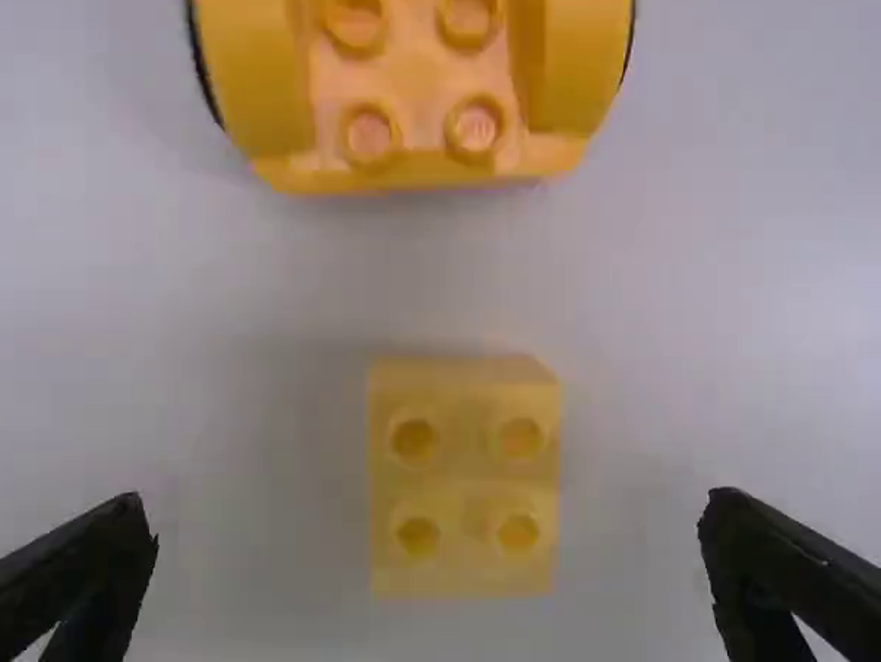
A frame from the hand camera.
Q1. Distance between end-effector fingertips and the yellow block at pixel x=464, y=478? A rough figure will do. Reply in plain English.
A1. Straight-line range from the fingertips to the yellow block at pixel x=464, y=478: 10 mm.

